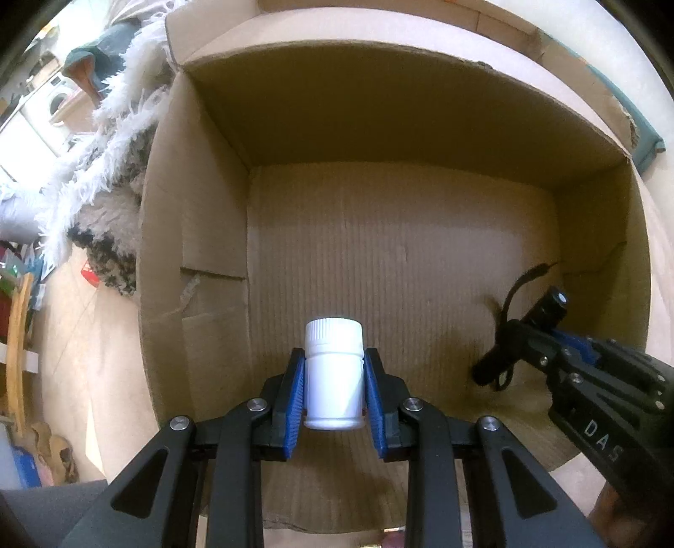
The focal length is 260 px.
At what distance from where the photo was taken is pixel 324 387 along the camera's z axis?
0.309 ft

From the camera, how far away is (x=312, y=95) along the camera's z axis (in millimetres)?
93

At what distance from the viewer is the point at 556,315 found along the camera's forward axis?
100 millimetres

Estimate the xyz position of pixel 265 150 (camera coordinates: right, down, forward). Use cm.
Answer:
(-4.2, -8.3, 14.0)

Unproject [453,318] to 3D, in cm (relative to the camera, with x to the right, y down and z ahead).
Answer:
(8.2, 2.2, 16.5)

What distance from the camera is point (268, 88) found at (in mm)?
84

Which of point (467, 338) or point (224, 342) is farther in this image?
point (467, 338)

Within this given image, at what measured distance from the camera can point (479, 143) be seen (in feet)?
0.406

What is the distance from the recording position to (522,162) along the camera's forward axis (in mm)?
134

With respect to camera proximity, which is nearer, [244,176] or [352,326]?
[352,326]

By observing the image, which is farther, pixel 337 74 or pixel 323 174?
pixel 323 174

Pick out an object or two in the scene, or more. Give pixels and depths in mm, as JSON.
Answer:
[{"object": "box walls", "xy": [197, 235], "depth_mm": 97}, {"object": "flashlight", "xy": [545, 309], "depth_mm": 104}, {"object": "open cardboard box", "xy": [400, 252], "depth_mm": 165}, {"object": "white plastic bottle", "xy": [334, 374], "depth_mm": 96}]

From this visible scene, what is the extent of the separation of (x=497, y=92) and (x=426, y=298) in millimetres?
132

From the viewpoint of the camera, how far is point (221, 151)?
0.113m

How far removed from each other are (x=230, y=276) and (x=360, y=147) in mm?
110

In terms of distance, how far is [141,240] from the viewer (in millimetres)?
61

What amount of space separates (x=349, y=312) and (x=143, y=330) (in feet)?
0.400

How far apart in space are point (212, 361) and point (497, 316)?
188mm
